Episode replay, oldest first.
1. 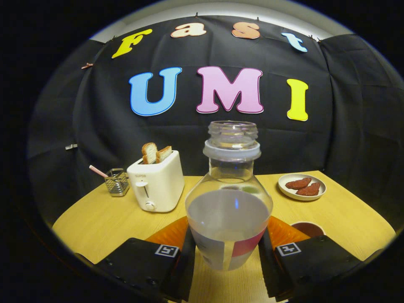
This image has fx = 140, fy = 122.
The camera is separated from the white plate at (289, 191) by 0.371 m.
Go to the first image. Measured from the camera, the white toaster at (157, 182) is 0.341 m away.
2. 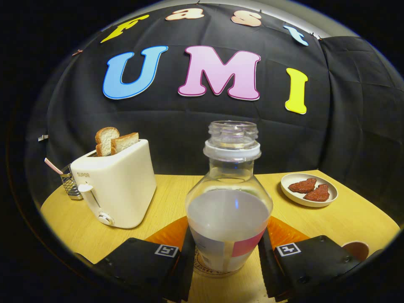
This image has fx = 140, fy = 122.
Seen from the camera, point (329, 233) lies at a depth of 0.142 m.
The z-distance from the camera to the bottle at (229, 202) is 0.076 m.
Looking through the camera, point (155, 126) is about 0.520 m away.
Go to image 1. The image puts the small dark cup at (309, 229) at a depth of 0.142 m.
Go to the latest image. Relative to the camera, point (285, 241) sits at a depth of 0.063 m.
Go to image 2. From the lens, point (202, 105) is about 0.515 m away.
